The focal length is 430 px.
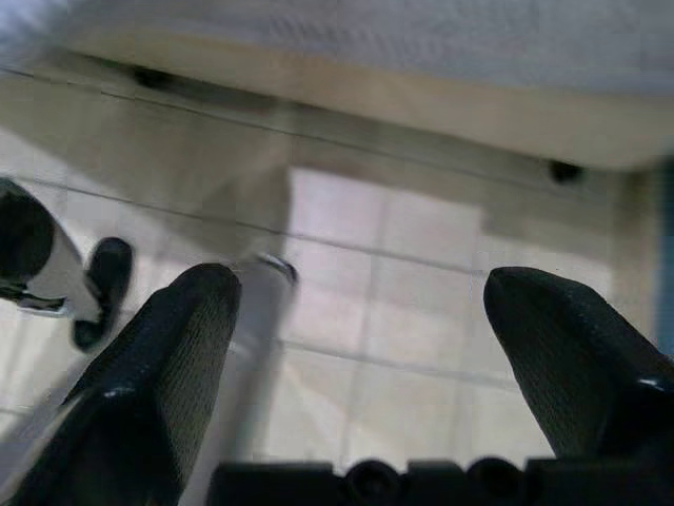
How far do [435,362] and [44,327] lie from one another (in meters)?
0.624

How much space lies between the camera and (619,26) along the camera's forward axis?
42.1 cm

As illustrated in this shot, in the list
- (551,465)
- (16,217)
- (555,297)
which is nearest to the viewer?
(551,465)

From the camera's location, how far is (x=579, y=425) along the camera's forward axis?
0.226 ft

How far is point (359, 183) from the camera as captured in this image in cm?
72.0

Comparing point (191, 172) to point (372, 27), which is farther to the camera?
point (191, 172)

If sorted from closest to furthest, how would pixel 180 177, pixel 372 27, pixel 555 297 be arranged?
1. pixel 555 297
2. pixel 372 27
3. pixel 180 177

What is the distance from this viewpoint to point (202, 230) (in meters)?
0.689

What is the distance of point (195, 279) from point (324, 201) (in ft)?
2.065

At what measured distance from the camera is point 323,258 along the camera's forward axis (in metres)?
0.700

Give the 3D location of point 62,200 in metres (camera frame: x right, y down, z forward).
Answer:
(-0.444, -0.081, 0.679)

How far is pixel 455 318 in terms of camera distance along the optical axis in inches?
27.75

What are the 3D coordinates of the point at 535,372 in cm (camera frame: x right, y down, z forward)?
(3.8, 2.3, 8.2)

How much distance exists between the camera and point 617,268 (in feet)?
2.575

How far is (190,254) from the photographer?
2.242 feet

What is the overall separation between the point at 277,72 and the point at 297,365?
0.436 meters

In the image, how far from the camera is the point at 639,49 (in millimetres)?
444

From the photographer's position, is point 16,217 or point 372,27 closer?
point 16,217

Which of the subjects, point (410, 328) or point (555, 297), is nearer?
point (555, 297)

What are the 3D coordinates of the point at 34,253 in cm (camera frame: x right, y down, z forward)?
(-27.5, 0.2, 38.1)

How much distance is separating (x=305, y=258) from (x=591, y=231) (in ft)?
1.745

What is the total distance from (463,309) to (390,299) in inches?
4.92

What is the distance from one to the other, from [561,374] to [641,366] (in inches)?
0.55
